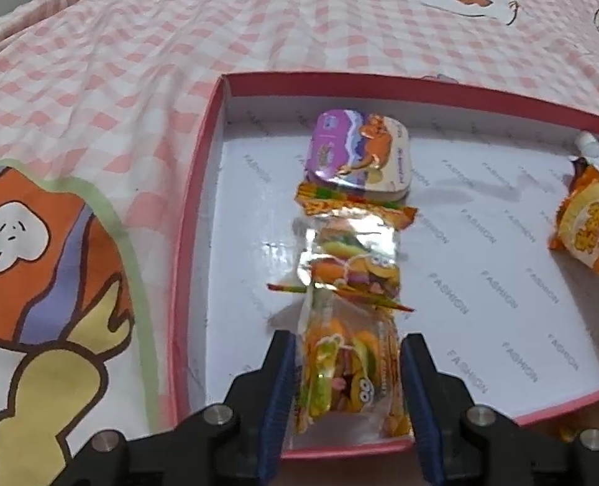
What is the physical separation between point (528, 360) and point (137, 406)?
0.155 meters

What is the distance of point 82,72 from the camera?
25.0cm

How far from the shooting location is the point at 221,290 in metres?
0.147

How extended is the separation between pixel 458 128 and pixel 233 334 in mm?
179

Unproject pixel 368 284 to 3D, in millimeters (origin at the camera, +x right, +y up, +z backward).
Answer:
(23, -14, -127)

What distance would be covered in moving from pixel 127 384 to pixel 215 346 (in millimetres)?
38

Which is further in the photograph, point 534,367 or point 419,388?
point 534,367

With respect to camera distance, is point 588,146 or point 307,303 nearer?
point 307,303

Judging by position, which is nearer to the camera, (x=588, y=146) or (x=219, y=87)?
(x=219, y=87)

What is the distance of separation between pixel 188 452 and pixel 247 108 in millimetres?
174

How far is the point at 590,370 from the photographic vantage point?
128 mm

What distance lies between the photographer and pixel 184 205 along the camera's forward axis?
13.3cm

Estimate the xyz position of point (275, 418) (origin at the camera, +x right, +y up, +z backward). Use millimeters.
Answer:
(-6, -41, -82)

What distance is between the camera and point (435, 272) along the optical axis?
15.6 cm

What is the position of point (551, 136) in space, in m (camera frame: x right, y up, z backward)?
(0.170, 0.075, -0.212)

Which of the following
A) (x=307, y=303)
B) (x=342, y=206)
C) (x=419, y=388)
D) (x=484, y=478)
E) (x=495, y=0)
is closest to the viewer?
(x=484, y=478)

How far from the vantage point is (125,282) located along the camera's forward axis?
136mm

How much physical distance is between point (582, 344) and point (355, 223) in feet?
0.399

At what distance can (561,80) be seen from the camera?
32.6 centimetres

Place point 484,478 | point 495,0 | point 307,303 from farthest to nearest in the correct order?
point 495,0
point 307,303
point 484,478

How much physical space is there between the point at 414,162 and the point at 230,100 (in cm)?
10.5

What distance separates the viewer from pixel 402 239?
0.542 feet

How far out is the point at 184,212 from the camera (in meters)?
0.131
